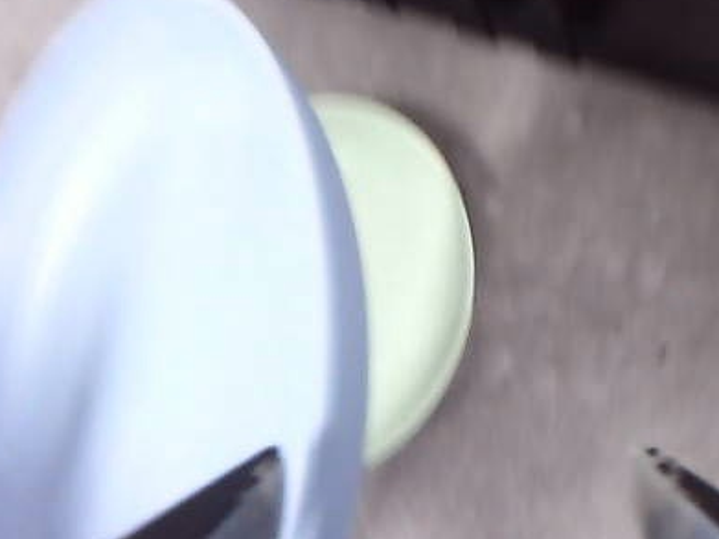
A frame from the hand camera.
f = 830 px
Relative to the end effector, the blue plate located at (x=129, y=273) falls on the left.
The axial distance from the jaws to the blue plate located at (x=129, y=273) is 13 centimeters.
